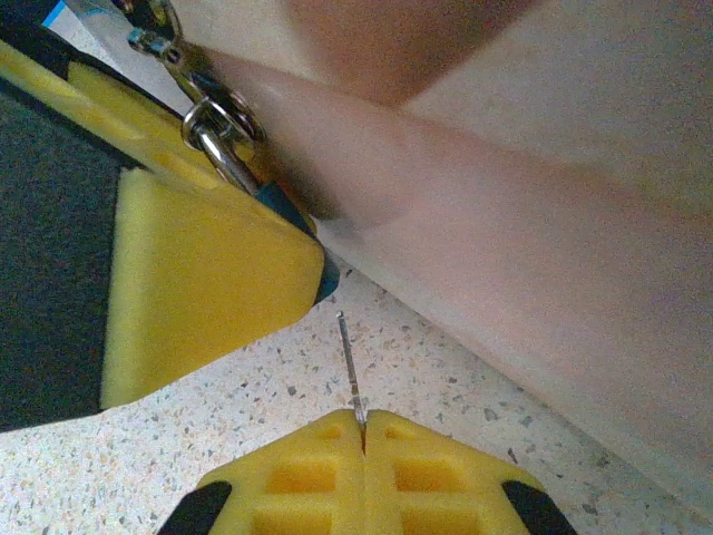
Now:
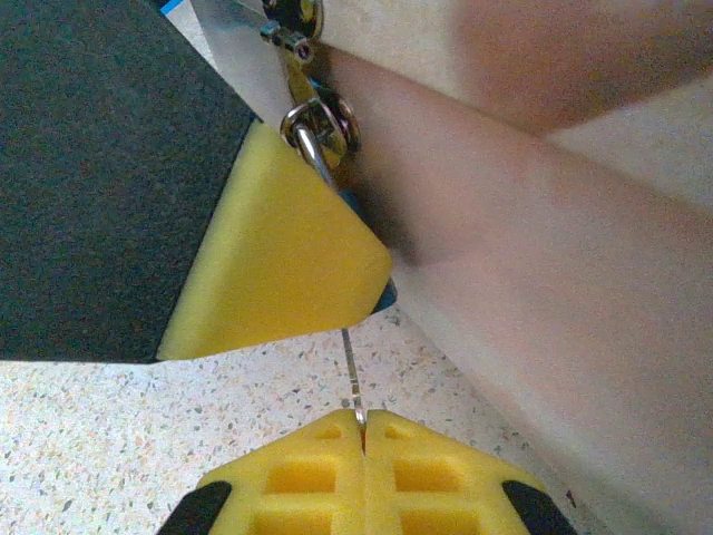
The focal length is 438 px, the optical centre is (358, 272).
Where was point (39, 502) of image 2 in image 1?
[19, 532]
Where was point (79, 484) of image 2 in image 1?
[53, 509]
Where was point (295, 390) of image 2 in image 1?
[243, 385]
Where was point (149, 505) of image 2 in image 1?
[121, 520]
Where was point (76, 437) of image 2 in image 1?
[44, 463]
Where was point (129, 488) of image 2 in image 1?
[101, 506]
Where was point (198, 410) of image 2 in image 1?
[155, 419]
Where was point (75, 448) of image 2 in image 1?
[45, 474]
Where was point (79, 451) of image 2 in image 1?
[49, 477]
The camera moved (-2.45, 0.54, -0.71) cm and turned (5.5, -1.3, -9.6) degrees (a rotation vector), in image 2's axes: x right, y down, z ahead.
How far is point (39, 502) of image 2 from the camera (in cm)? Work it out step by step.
Match in image 1: (19, 532)
Lens distortion: small
Corrected for the turn = (19, 532) rotated by (-5.5, 1.3, 9.6) degrees = (-28, 523)
Disparity in x = -28 - 39 = -67 px
Pixels from centre = -28 - 358 = -386 px
Depth = (focal length × move right - pixels from centre × move ahead) / disparity = (438 × (-2.45) - (-386) × (-0.71)) / (-67) = (-1073.1 - 274.06) / (-67) = -1347.16 / (-67) = 20.1 cm
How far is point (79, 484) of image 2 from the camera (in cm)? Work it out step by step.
Match in image 1: (53, 509)
Lens distortion: small
Corrected for the turn = (53, 509) rotated by (-5.5, 1.3, 9.6) degrees = (12, 505)
Disparity in x = 12 - 79 = -67 px
Pixels from centre = 12 - 358 = -346 px
Depth = (focal length × move right - pixels from centre × move ahead) / disparity = (438 × (-2.45) - (-346) × (-0.71)) / (-67) = (-1073.1 - 245.66) / (-67) = -1318.76 / (-67) = 19.7 cm
